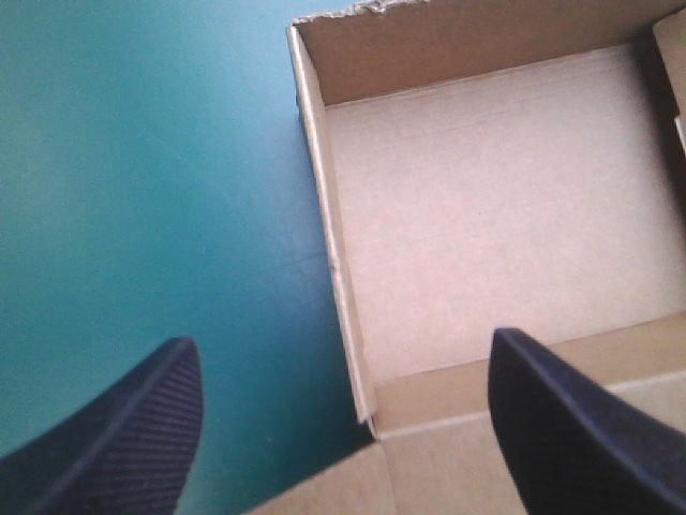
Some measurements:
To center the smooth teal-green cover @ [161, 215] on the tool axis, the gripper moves 111 millimeters left and 37 millimeters down.
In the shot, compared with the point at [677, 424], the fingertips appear higher.
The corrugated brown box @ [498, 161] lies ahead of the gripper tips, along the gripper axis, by 231 millimeters.
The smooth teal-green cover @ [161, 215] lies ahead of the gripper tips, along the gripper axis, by 217 millimeters.
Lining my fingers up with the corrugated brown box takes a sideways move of 103 millimeters right.
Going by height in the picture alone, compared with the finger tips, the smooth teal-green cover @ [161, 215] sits higher.
